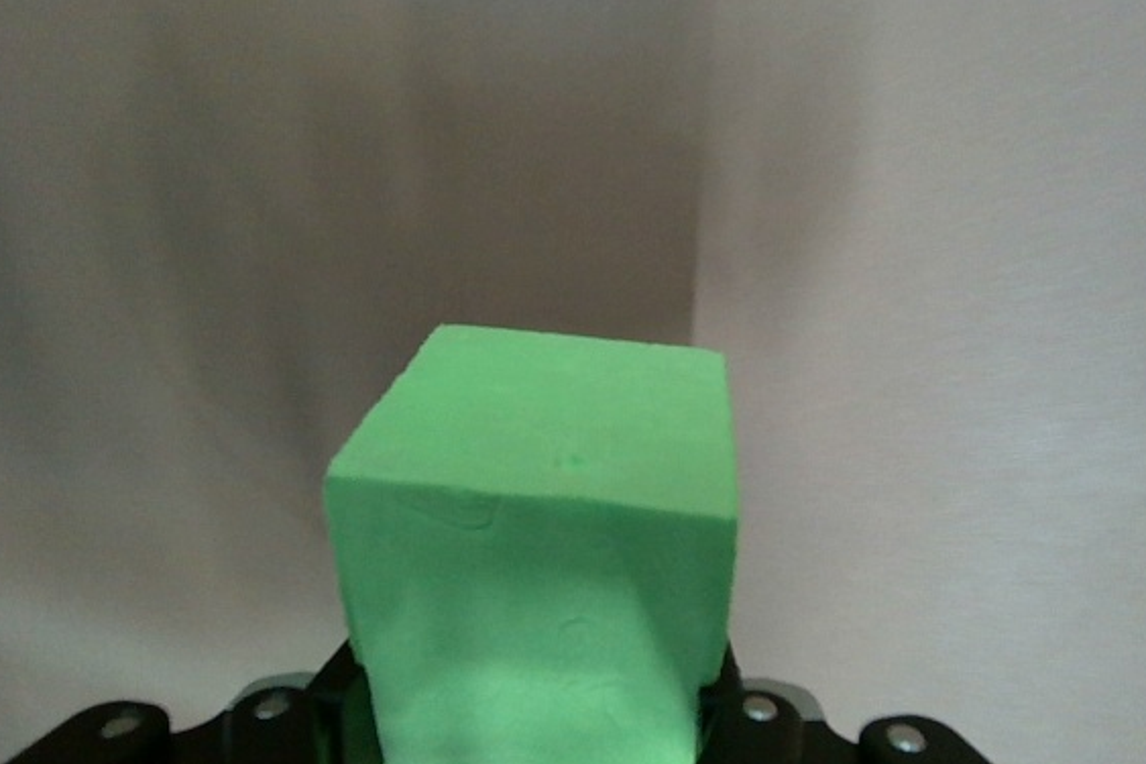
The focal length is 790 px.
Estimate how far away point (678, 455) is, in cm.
12.4
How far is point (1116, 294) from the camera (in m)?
0.187
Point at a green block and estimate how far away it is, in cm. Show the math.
Position in the image: (534, 502)
Opposite edges: (334, 549), (729, 588)
Span in pixels = √((729 - 334)² + (588 - 549)²) = 397 px
True span ≈ 6.0 cm
Distance = focal length · true span / span in pixels = 790 · 6.0 / 397 = 11.9 cm
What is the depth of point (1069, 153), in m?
0.180
